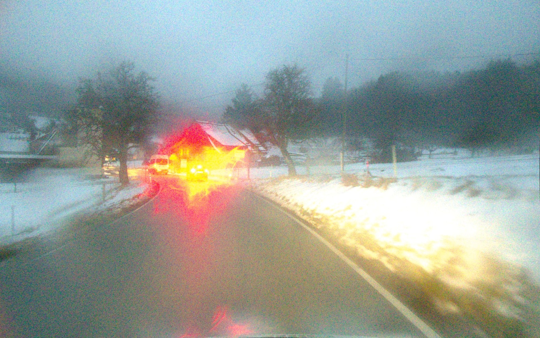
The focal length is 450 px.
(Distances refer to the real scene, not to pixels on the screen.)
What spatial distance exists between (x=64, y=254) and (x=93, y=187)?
40836mm

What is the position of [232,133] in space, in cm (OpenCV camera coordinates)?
(-372, -282, 4061)

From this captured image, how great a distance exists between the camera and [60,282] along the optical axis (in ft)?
21.3

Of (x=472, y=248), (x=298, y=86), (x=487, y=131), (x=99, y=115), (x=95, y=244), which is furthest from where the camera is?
(x=487, y=131)

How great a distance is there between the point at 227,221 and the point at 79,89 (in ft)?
110

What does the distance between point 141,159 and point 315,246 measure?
37.3 meters

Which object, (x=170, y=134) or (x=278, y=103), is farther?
(x=170, y=134)

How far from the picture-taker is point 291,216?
14.5 metres

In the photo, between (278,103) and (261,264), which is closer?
(261,264)

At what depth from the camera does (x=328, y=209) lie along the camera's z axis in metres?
13.2

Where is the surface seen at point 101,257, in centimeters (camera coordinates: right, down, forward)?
(-309, 154, 811)

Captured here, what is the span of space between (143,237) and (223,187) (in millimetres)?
30453

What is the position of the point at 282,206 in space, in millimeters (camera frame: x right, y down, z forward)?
(344, 1574, 18567)

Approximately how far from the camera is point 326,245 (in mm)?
9049

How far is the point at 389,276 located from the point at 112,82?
39277 millimetres

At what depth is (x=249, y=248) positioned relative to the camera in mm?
8758

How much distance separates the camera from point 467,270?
210 inches

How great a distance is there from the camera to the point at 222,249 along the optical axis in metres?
8.67

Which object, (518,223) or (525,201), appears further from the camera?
(525,201)

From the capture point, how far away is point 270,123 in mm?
27253

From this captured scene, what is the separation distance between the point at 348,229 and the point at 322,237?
2.22ft

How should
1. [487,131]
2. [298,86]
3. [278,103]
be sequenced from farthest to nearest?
[487,131] > [298,86] > [278,103]

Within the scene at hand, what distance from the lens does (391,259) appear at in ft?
23.1
